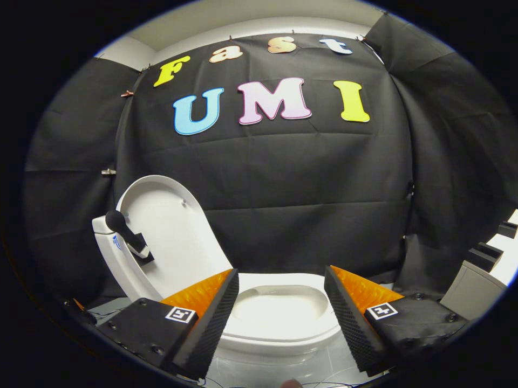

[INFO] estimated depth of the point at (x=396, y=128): 68.0 centimeters
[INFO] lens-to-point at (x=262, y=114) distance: 79.7 centimeters
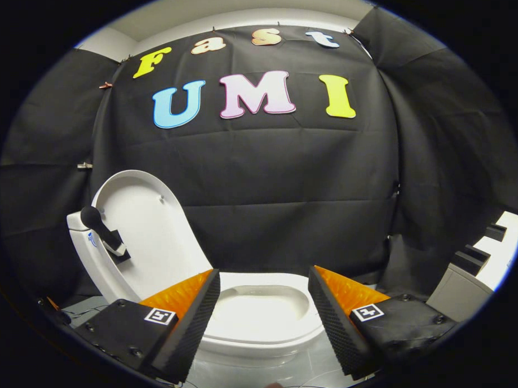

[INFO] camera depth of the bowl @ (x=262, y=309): 46.3 centimeters
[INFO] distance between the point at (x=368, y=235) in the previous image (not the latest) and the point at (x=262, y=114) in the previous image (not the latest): 88.4 centimeters
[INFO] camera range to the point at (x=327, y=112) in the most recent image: 75.9 centimeters
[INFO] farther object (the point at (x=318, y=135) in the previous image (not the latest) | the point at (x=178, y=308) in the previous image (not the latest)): the point at (x=318, y=135) in the previous image (not the latest)
